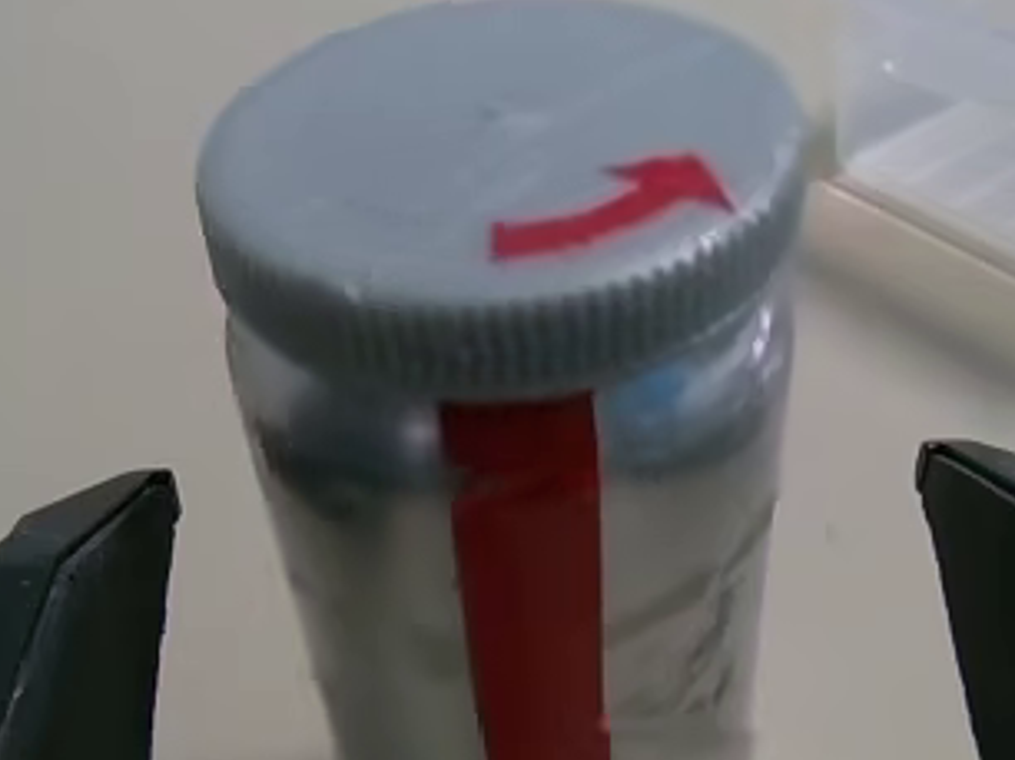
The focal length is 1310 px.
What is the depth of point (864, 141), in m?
0.289
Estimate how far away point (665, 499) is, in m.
0.107
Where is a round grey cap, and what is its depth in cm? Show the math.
Location: (512, 197)
Edges: (200, 197), (801, 197)
Size in the image = 801 - 200 = 601 px
Real size ≈ 4.7 cm
Distance = focal length · real size / size in the image = 1310 · 4.7 / 601 = 10.2 cm
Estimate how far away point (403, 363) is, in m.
0.095
